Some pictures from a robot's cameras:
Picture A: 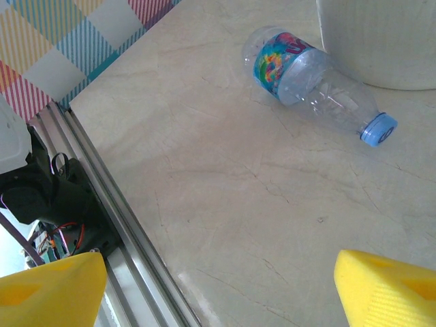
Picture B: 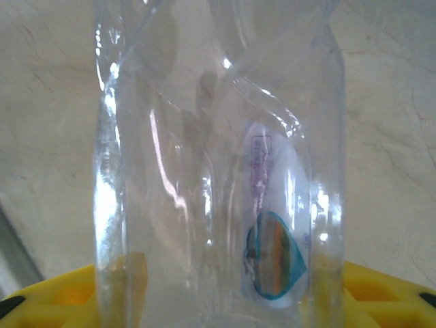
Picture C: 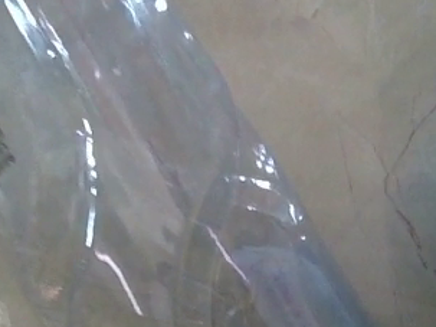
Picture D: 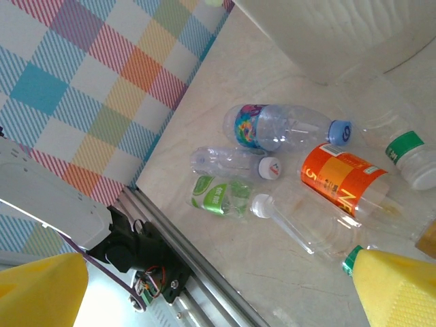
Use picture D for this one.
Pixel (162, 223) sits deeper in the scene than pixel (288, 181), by 18.2 cm.
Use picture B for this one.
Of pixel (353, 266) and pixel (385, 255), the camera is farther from pixel (385, 255).
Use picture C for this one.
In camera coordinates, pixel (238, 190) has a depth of 14.3 cm.
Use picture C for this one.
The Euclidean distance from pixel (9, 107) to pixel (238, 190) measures 5.9 cm.
